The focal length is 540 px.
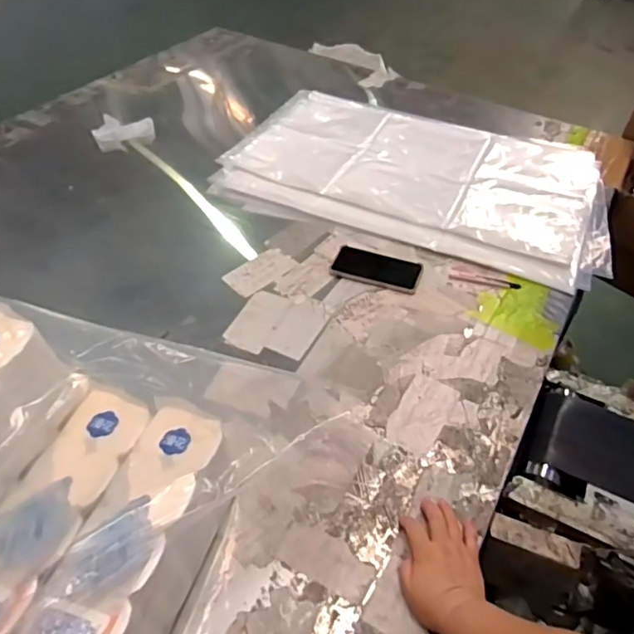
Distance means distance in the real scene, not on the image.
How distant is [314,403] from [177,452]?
9.23 inches

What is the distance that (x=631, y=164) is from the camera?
124.2 centimetres

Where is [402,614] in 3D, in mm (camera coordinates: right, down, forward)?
(100, 336, 643)

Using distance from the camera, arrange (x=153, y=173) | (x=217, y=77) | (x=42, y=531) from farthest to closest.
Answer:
(x=217, y=77)
(x=153, y=173)
(x=42, y=531)

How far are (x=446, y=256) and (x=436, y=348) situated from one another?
0.224 m

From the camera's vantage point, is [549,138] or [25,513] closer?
[25,513]

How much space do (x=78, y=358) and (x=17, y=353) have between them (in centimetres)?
6.0

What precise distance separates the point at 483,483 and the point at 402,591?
0.176 m

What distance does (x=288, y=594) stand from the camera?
669 millimetres

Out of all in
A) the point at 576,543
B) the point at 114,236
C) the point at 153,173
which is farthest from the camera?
the point at 153,173

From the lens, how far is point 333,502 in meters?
0.739

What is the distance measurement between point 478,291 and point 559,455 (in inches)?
12.61

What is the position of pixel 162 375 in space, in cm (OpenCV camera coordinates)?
(-16.2, 6.0, 61.2)

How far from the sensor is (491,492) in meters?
0.732

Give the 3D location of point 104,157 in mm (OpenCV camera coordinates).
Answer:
(-494, -380, 1321)

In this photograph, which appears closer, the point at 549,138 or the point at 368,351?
the point at 368,351

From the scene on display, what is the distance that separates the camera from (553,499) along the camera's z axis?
71.2cm

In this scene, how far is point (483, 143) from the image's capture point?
4.063 feet

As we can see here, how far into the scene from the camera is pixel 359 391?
2.757ft

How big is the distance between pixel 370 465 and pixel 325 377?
0.512 feet

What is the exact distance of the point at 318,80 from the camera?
155.8 cm

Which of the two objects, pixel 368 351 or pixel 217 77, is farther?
pixel 217 77

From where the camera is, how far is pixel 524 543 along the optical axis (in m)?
0.685
